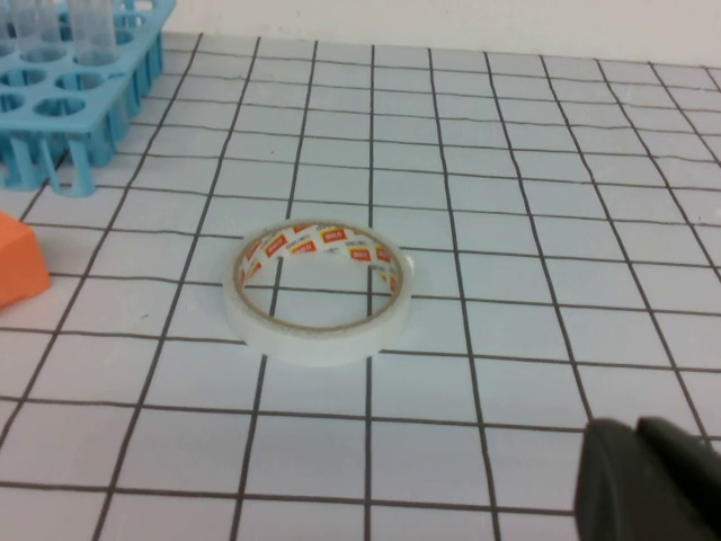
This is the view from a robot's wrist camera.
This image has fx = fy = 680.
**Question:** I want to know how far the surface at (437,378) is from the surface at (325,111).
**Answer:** 24.5 cm

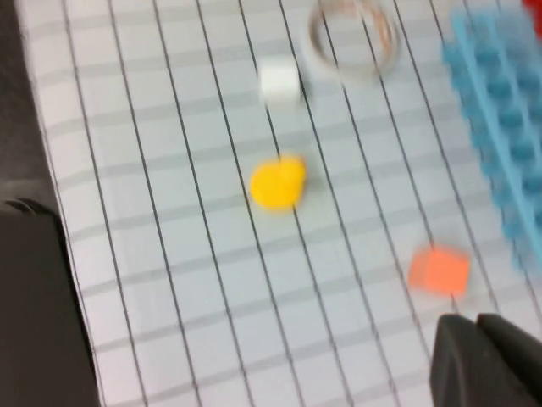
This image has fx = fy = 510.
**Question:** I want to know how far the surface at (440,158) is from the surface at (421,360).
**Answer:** 19.1 cm

